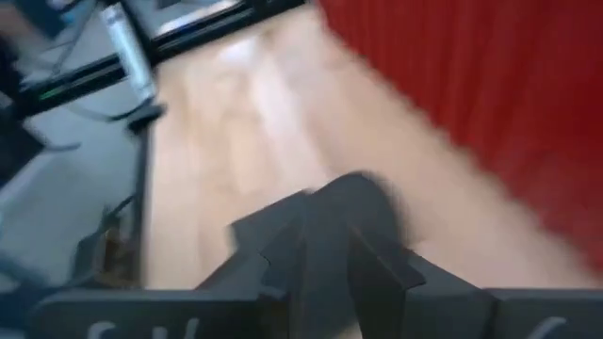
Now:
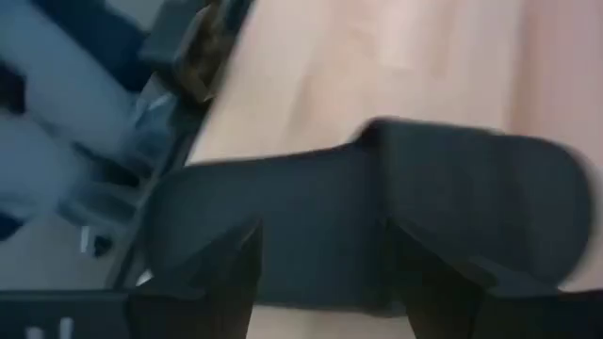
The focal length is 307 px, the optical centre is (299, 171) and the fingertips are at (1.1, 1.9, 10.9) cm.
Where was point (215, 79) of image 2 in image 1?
[134, 272]
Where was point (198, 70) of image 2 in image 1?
[116, 273]
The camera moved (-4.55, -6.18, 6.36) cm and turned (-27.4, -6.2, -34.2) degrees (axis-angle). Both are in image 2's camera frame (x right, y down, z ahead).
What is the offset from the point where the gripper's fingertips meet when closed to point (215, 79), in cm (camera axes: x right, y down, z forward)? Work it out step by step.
In image 1: (134, 272)
Lens distortion: small
Corrected for the turn = (134, 272) rotated by (27.4, 6.2, 34.2) degrees = (185, 30)
Parallax in y = 30 - 79 = -49 px
Pixels from centre = 30 - 171 = -141 px
Depth = (focal length * move down - pixels from centre * move ahead) / parallax = (307 * (-6.18) - (-141) * 6.36) / (-49) = (-1897.26 - (-896.76)) / (-49) = -1000.5 / (-49) = 20.4 cm
Right of the camera = (x - centre x) * depth / focal length = (215 - 299) * 20.4 / 307 = -5.6 cm
Down from the camera = (y - centre y) * depth / focal length = (79 - 171) * 20.4 / 307 = -6.1 cm
Offset = (right, down, depth) - fingertips = (-5.6, -6.1, 20.4) - (1.1, 1.9, 10.9) = (-6.7, -8.0, 9.5) cm
Between the fingers? no
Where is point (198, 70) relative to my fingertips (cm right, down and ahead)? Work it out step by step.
In image 1: (116, 273)
Lens distortion: small
Corrected for the turn = (116, 273) rotated by (27.4, 6.2, 34.2) degrees = (169, 21)
Parallax in y = 21 - 70 = -49 px
Pixels from centre = 21 - 171 = -150 px
Depth = (focal length * move down - pixels from centre * move ahead) / parallax = (307 * (-6.18) - (-150) * 6.36) / (-49) = (-1897.26 - (-954)) / (-49) = -943.26 / (-49) = 19.3 cm
Right of the camera = (x - centre x) * depth / focal length = (198 - 299) * 19.3 / 307 = -6.3 cm
Down from the camera = (y - centre y) * depth / focal length = (70 - 171) * 19.3 / 307 = -6.3 cm
Offset = (right, down, depth) - fingertips = (-6.3, -6.3, 19.3) - (1.1, 1.9, 10.9) = (-7.4, -8.2, 8.4) cm
Between the fingers? no
